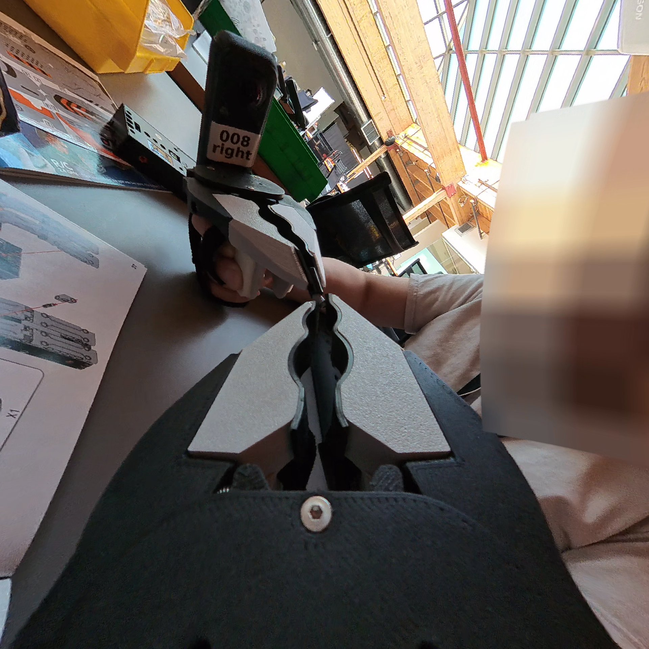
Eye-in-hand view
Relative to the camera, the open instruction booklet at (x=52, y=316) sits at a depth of 14.3 cm.
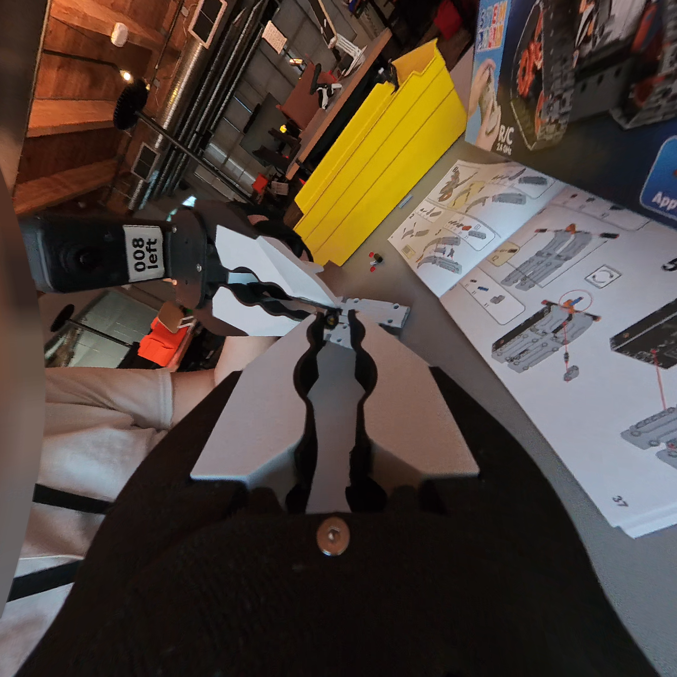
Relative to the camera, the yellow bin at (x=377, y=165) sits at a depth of 38.8 cm.
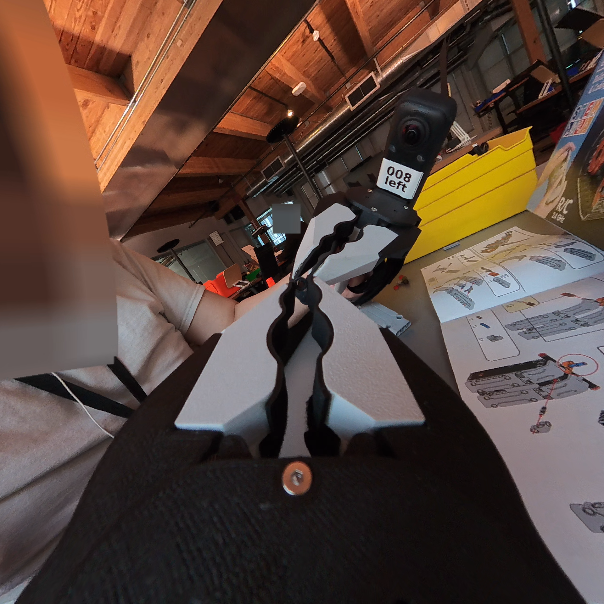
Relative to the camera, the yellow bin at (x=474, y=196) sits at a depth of 37.4 cm.
